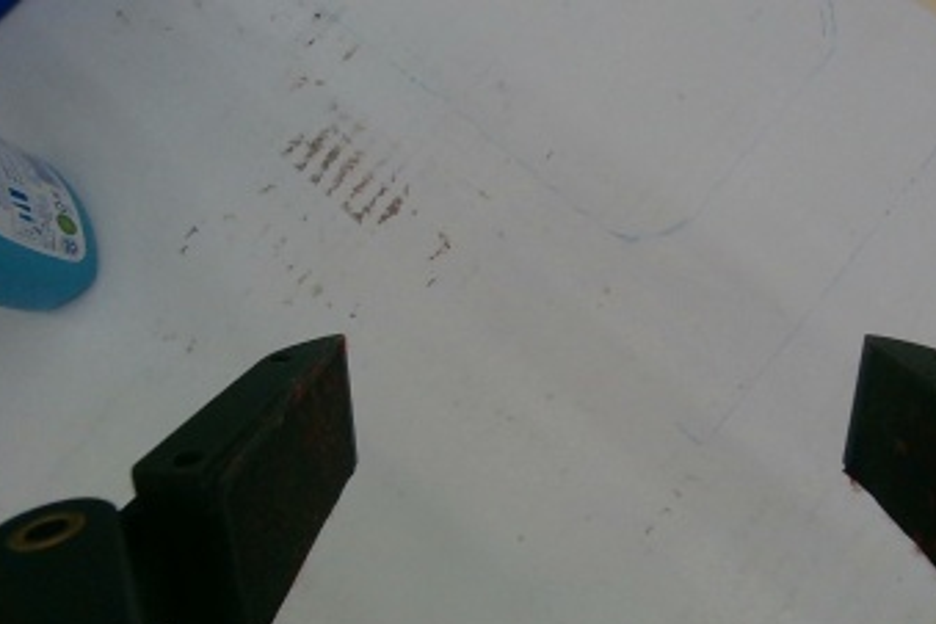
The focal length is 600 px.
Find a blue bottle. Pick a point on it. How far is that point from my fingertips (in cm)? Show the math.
Where the fingertips would meet: at (589, 367), depth ≈ 11.2 cm
Blue bottle: at (26, 233), depth ≈ 26.2 cm
Ahead = object depth - fingertip depth = 26.2 - 11.2 = 15.0 cm
Right of the fingertips ≈ -23.5 cm
Down from the fingertips ≈ -5.0 cm
Distance = √(ahead² + right² + down²) = √(15.0² + (-23.5)² + (-5.0)²) = 28.3 cm
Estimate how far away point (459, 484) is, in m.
0.27
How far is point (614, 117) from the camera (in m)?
0.30
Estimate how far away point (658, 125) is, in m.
0.29
